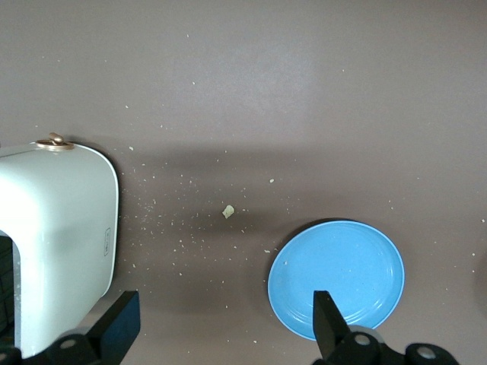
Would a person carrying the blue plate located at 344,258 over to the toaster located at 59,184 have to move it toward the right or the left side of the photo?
Left.
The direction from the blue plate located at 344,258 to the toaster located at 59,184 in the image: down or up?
Up.
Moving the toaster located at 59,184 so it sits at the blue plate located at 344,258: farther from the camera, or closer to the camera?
Farther.
